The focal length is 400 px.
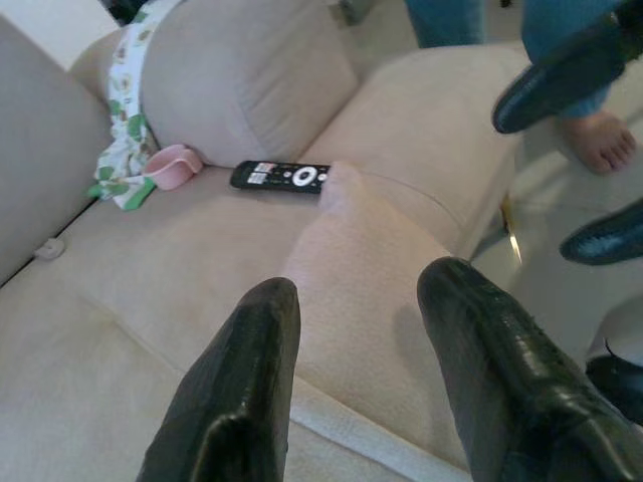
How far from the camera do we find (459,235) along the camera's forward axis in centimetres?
42.6

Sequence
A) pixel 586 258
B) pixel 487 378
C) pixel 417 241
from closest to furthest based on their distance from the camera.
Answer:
pixel 487 378 → pixel 586 258 → pixel 417 241

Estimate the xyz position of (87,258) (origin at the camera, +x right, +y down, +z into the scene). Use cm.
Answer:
(-34.6, 1.8, 60.2)

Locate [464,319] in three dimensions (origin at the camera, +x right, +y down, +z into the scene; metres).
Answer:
(0.026, 0.014, 0.075)

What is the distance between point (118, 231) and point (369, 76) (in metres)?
0.45

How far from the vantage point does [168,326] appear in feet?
1.42

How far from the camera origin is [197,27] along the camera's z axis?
21.69 inches

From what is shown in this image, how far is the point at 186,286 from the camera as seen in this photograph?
461 mm

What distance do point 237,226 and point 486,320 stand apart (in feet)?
1.45

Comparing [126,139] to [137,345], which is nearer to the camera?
[137,345]

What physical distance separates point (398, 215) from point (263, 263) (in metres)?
0.20

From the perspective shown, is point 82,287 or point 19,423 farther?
point 82,287

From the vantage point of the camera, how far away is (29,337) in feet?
1.75

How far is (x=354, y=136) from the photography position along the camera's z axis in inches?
20.48

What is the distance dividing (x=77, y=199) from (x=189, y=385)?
0.80m

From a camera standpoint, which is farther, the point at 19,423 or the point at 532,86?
the point at 19,423

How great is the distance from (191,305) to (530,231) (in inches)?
27.16

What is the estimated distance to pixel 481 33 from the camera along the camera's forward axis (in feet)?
2.98

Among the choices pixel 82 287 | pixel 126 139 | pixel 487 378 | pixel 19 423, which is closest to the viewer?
pixel 487 378

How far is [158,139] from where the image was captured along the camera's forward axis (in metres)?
0.68

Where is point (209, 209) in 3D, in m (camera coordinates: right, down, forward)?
(-0.148, -0.049, 0.541)

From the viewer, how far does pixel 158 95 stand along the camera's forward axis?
61.6 cm

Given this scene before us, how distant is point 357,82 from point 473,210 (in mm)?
291
